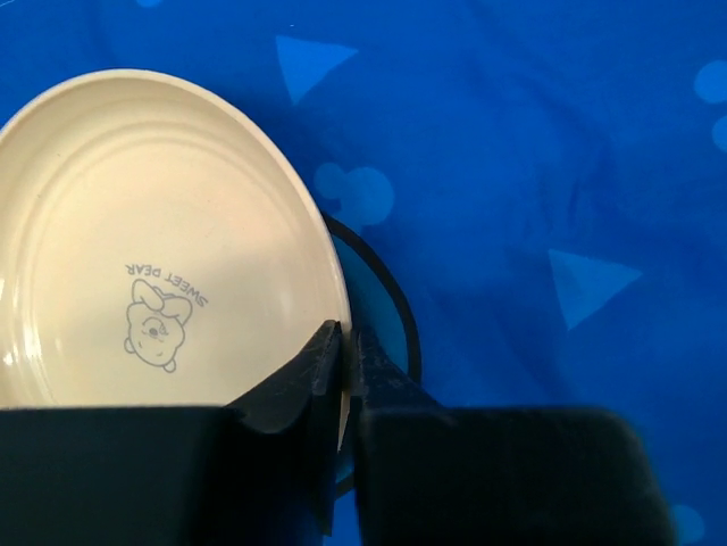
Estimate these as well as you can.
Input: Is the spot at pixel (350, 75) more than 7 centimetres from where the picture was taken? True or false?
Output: True.
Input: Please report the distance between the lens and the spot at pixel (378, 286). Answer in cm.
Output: Close to 19.0 centimetres.
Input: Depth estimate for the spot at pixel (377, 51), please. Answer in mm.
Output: The spot at pixel (377, 51) sits about 184 millimetres away.
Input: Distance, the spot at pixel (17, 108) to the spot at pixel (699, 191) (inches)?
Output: About 11.9 inches.
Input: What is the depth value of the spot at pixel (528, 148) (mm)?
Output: 177 millimetres, roughly.
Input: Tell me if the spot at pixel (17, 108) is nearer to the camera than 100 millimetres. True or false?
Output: False.
